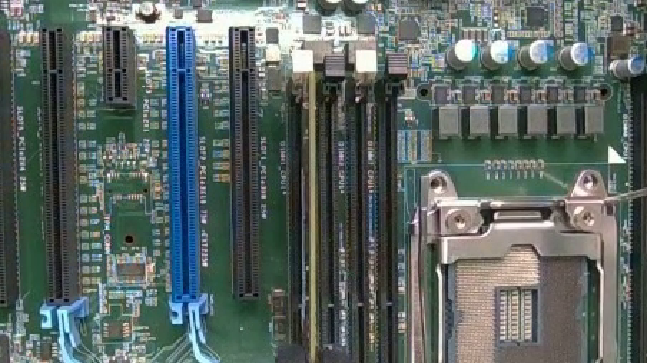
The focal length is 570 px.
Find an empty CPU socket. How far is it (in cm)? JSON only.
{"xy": [521, 316], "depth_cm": 19.9}
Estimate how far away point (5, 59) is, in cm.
18.4
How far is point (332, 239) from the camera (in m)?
0.19
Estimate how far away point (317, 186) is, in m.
0.19
